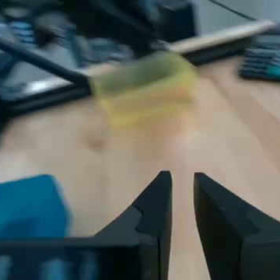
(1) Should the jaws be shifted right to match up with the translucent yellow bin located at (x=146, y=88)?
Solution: No.
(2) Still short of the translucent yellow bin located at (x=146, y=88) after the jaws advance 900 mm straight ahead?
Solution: No.
